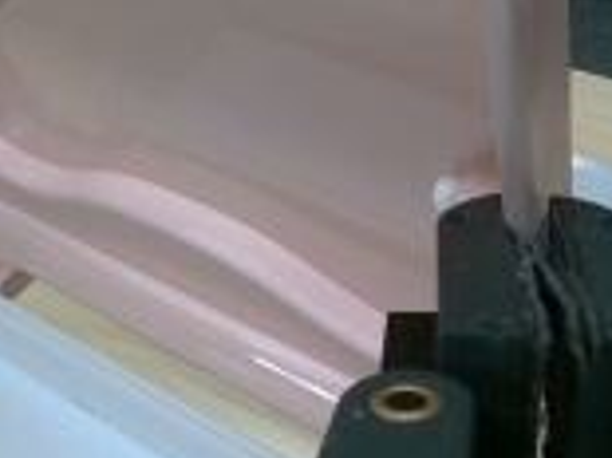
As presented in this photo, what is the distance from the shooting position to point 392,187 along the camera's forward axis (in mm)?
164

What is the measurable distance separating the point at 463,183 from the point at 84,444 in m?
0.15

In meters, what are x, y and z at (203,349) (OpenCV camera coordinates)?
(-0.024, 0.029, 0.216)

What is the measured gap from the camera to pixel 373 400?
2.63 inches

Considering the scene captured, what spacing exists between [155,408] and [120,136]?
6.7 cm

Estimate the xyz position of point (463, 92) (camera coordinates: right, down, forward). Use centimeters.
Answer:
(2.4, -2.1, 12.7)

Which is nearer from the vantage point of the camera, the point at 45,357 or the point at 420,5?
the point at 420,5

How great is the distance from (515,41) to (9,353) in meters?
0.21

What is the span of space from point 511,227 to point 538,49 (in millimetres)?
20

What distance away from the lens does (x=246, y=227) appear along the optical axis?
8.05 inches

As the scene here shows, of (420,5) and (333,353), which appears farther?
(333,353)

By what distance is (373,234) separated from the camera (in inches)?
6.95

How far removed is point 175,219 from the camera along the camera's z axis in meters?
0.21

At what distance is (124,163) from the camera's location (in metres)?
0.22

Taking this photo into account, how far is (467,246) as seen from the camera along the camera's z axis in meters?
0.09

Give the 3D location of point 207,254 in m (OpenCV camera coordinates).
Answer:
(-0.022, 0.006, 0.207)

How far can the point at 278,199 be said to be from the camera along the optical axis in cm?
19.1

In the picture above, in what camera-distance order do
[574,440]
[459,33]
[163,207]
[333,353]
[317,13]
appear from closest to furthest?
[574,440]
[459,33]
[317,13]
[333,353]
[163,207]

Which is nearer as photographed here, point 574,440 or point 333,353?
point 574,440

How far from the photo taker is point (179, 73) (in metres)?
0.19

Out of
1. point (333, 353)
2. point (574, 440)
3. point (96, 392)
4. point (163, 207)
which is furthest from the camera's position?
point (96, 392)

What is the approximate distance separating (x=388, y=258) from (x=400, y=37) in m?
0.06
